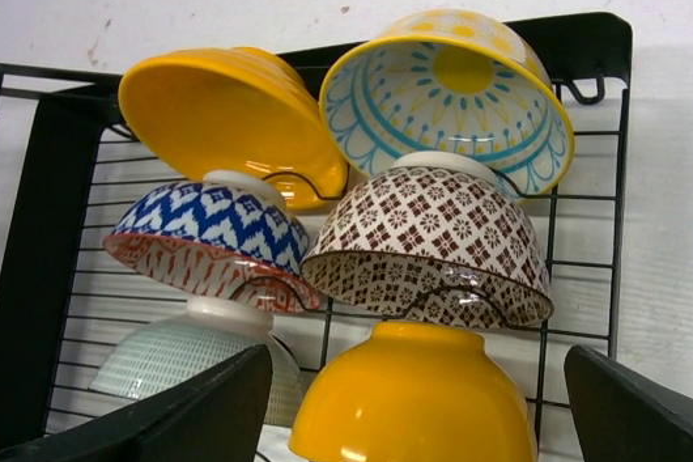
In the gripper's forward direction, the gap from the tips to the red-brown patterned bowl seen at (425, 242) measures 5.0 centimeters.
The forward distance from the fingertips along the tool axis to the light blue patterned bowl seen at (451, 81) is 17.5 centimeters.
